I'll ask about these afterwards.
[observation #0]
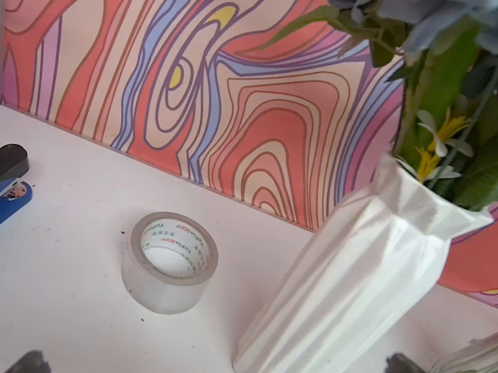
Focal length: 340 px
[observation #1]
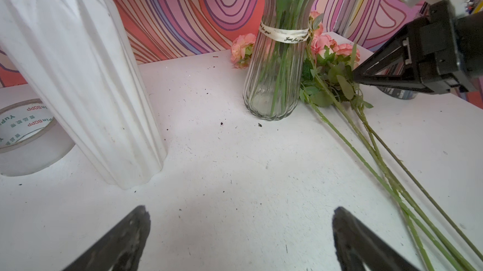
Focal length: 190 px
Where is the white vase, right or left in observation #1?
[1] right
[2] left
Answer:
2
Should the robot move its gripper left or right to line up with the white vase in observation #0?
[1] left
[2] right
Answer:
2
